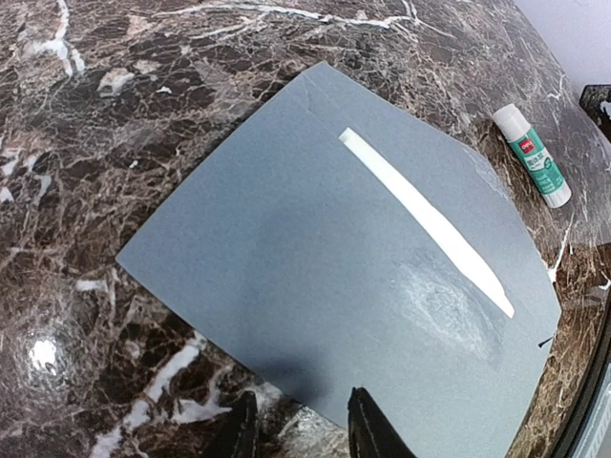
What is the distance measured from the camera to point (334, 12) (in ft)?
0.556

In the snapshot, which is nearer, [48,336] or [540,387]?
[48,336]

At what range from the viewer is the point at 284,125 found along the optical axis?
0.439 ft

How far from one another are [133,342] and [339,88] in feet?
0.468

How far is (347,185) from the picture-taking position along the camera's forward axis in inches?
5.40

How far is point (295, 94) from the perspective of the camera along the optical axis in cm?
14.0

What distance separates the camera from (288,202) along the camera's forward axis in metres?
0.125

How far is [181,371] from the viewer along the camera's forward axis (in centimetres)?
9.7

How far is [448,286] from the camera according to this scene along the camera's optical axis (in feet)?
0.472

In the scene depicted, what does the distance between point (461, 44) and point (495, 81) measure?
0.043 metres

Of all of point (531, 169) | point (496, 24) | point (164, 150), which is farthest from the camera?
point (496, 24)

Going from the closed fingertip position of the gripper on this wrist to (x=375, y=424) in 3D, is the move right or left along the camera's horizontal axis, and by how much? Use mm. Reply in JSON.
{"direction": "right", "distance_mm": 17}

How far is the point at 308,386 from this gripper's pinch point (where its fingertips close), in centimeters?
1.8

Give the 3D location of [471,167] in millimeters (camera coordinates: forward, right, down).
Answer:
(174, 103, -37)

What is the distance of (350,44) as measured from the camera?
166 millimetres

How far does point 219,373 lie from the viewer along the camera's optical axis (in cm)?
10.1

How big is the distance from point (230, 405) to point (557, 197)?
0.861 feet

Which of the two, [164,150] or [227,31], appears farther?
[227,31]

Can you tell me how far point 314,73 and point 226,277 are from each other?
0.347 feet

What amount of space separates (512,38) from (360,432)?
17.14 inches

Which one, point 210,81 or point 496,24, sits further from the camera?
point 496,24

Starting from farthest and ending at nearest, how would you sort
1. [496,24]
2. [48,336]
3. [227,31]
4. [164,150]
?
[496,24]
[227,31]
[164,150]
[48,336]

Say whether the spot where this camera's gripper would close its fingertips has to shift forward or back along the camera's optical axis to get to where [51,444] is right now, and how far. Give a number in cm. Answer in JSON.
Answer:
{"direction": "back", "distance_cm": 2.0}

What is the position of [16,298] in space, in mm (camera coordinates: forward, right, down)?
(81, -95, 23)

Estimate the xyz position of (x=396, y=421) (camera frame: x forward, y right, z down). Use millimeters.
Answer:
(118, 42, 81)

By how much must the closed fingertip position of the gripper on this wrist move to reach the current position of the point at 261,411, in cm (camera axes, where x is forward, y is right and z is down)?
(1.0, -1.5, 1.0)

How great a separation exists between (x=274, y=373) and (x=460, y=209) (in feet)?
0.411
